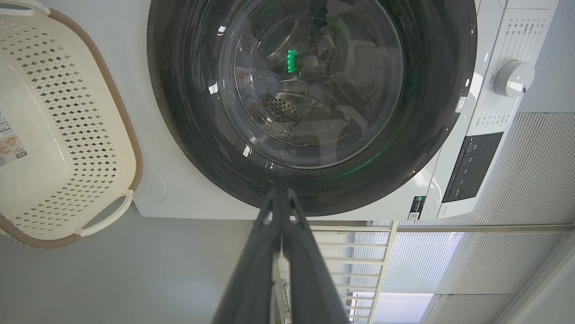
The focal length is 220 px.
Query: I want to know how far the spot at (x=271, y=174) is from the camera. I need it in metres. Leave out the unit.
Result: 0.401
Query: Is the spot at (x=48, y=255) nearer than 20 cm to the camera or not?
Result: no
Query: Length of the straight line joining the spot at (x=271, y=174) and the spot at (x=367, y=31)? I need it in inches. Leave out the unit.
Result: 10.7
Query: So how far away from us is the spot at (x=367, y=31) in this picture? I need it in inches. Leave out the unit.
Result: 12.3
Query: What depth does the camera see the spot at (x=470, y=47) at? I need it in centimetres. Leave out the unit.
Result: 25.2
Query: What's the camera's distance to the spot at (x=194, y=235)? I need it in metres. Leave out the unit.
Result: 0.818
